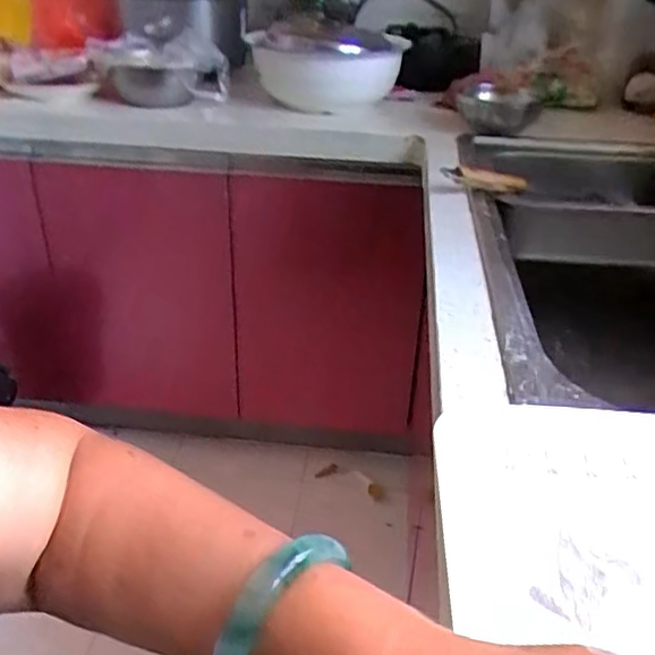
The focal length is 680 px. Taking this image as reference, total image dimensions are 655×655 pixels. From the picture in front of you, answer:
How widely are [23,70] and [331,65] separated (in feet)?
1.606

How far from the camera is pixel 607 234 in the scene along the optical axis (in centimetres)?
88.7

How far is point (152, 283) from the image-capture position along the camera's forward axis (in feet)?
4.537

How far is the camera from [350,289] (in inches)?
53.63

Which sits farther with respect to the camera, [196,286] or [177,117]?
[196,286]

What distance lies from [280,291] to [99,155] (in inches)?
16.23

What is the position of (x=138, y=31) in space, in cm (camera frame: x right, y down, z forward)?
(-33.8, -53.0, 121.0)

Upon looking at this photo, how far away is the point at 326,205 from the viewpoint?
48.32 inches

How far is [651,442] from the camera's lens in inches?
16.91

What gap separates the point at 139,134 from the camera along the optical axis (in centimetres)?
113.8

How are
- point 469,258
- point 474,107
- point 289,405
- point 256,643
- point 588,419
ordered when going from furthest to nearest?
point 289,405 > point 474,107 > point 469,258 > point 588,419 > point 256,643

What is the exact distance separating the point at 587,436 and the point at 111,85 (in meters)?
0.954

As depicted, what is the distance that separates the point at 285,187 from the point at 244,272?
0.651ft

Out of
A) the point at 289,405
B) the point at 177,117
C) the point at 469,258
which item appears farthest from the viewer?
the point at 289,405

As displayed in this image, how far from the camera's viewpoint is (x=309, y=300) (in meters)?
1.366

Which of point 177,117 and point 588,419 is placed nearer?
point 588,419

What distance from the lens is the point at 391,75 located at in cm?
108.1

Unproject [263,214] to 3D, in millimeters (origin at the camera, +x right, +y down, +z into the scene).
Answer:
(-116, -204, 1224)

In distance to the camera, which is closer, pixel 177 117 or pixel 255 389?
pixel 177 117

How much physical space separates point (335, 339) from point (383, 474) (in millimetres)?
353

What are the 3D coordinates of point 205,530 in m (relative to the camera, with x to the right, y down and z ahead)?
(-0.052, 0.087, 0.289)

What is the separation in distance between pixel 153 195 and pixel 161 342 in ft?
1.051

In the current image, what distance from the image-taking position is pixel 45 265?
1.403 metres
